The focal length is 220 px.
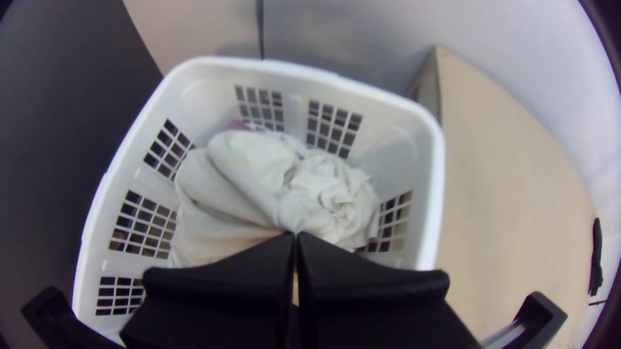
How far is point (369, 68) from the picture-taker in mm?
483

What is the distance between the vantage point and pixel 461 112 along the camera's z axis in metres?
0.27

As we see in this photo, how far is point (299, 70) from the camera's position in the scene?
275mm

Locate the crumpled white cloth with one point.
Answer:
[250,174]

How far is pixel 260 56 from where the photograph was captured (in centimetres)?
58.5

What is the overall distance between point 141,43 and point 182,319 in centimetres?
103.1

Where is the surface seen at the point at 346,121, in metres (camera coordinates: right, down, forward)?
(0.075, -0.082, 0.310)

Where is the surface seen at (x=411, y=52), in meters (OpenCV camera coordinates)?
(0.259, -0.282, 0.390)

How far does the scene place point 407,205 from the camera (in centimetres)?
25.1

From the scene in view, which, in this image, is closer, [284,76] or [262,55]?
[284,76]

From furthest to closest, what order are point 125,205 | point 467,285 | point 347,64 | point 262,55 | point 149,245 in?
point 262,55, point 347,64, point 149,245, point 125,205, point 467,285

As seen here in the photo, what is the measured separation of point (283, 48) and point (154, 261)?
1.908 ft

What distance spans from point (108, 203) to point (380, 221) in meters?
0.40

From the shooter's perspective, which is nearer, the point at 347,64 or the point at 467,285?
the point at 467,285

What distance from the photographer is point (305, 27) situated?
44.1 centimetres

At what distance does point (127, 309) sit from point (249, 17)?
0.70 metres

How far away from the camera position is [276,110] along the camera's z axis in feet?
1.13

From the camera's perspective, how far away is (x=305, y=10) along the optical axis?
396mm
